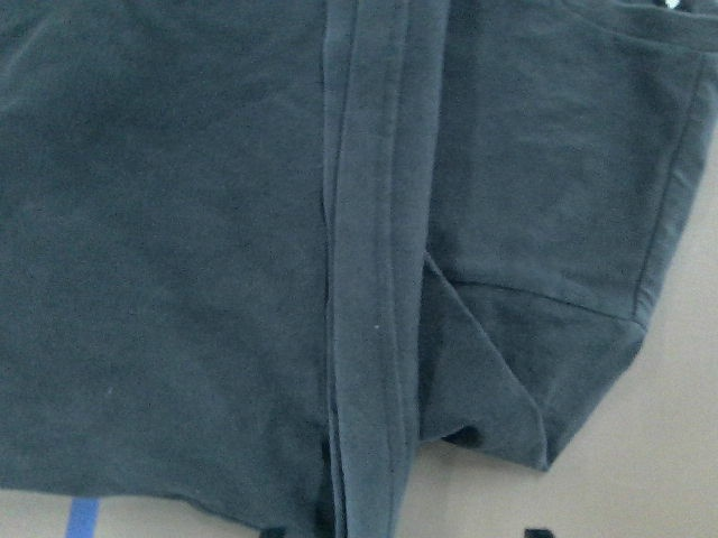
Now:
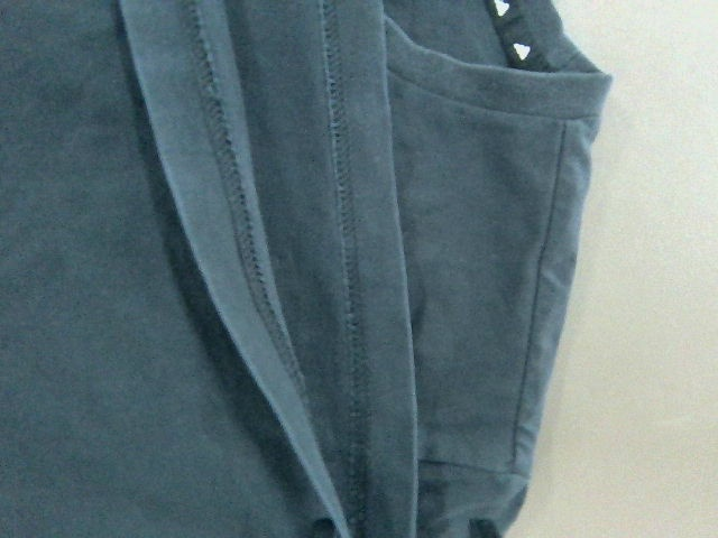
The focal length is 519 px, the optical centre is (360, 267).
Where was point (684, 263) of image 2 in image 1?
out of view
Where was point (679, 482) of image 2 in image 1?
out of view
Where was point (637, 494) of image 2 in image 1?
out of view
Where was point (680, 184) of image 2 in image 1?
out of view
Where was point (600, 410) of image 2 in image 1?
out of view
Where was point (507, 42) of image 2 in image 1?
out of view
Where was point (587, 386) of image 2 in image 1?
out of view
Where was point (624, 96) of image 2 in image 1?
out of view
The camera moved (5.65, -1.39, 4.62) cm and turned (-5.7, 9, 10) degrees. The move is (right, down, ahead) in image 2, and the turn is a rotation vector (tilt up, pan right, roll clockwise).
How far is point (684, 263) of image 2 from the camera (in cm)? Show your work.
In image 1: out of view, so can't triangulate
Depth ≈ 20.6 cm
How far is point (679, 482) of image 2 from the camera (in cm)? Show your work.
In image 1: out of view, so can't triangulate
Depth ≈ 19.7 cm
